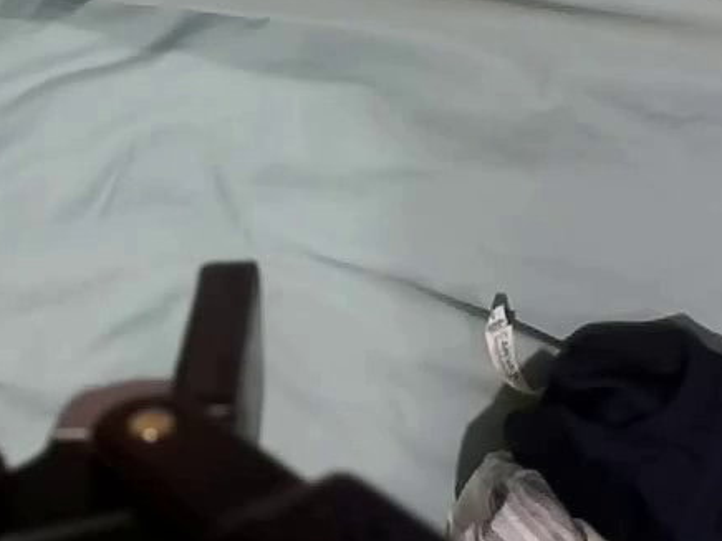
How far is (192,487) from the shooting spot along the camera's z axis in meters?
0.107

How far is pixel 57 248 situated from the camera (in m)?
0.668

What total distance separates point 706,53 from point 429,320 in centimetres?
19.7

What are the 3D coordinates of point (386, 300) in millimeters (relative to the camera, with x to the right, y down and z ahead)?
(14, 16, 650)

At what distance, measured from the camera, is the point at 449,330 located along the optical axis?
25.53 inches

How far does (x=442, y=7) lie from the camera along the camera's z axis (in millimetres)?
609

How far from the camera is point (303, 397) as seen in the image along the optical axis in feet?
2.182

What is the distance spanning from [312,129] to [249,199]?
0.169ft

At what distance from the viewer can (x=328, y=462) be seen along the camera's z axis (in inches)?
26.38

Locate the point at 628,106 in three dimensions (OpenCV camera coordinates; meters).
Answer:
(0.135, -0.083, 0.610)

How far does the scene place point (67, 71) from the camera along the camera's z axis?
644mm

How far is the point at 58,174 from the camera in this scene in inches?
25.93

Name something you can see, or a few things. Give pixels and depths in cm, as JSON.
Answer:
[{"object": "plaid cloth", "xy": [527, 525], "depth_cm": 58.1}, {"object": "navy garment", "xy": [679, 444], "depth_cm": 59.1}]

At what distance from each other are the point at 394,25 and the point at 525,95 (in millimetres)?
76

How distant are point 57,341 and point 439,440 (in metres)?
0.217
